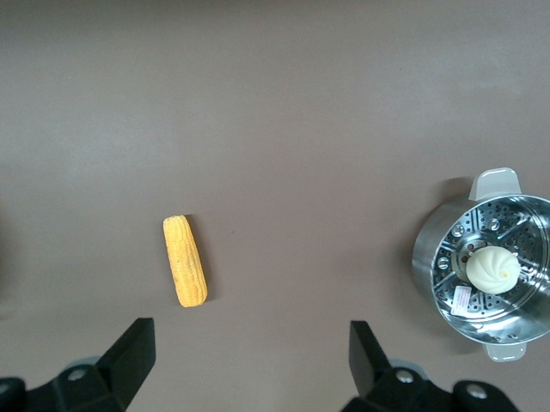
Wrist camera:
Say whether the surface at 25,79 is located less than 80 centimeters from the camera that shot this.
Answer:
Yep.
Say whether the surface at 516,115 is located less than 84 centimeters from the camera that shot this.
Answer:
Yep.
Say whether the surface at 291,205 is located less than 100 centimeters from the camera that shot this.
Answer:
Yep.
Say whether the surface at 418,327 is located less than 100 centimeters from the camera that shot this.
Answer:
Yep.
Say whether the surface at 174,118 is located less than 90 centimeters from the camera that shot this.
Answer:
Yep.
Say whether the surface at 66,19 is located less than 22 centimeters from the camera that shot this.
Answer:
Nope.
